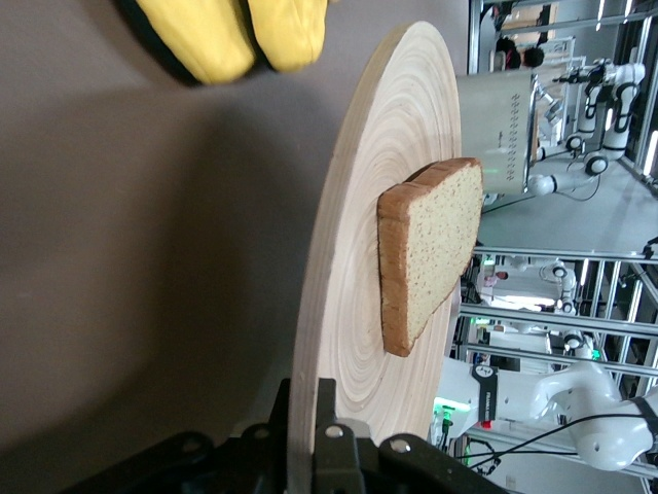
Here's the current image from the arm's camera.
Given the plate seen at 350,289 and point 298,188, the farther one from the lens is point 298,188.
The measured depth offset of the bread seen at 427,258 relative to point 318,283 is 4 in.
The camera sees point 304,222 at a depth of 11 in.
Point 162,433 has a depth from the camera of 6 in.
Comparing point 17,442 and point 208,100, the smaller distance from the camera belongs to point 17,442.
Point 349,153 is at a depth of 5 in.
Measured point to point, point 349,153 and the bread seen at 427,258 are 4 in apart.
